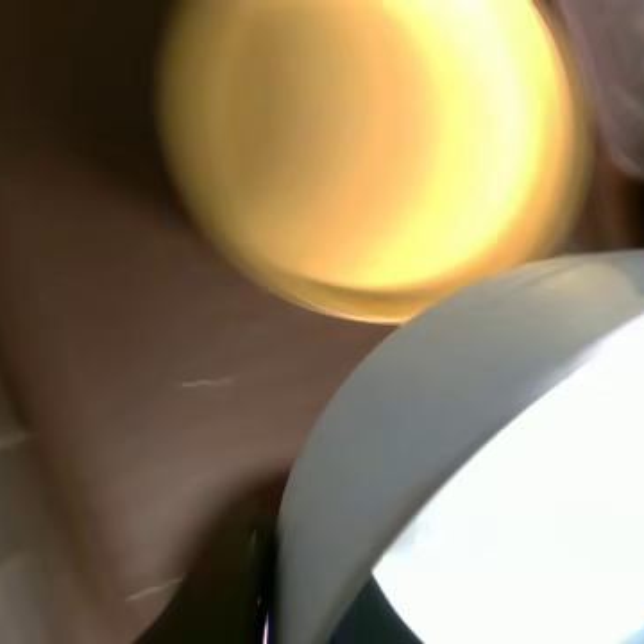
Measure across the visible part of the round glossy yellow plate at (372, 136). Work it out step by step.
True size ≈ 20.9 cm
Edge pixels: (170, 161), (585, 161)
Size in the image = 585 − 170 = 415 px
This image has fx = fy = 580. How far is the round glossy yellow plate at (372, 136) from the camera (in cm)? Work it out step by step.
Depth = focal length × true size ÷ size in the image = 580 × 20.9 ÷ 415 = 29.2 cm
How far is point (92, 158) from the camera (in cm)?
25.5
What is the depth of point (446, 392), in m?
0.07
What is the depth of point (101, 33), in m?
0.26
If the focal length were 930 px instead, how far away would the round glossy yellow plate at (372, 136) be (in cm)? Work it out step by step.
Depth = focal length × true size ÷ size in the image = 930 × 20.9 ÷ 415 = 46.8 cm
